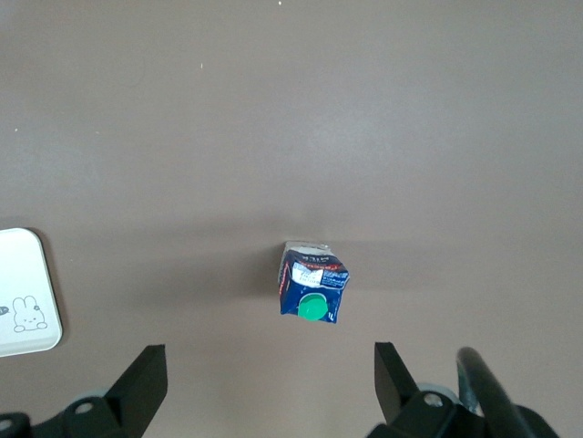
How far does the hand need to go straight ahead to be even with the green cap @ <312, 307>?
About 22.9cm, forward only.
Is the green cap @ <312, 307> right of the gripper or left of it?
That's right.
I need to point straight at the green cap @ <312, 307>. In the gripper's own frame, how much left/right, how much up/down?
Go 3.5cm right and 6.6cm down.
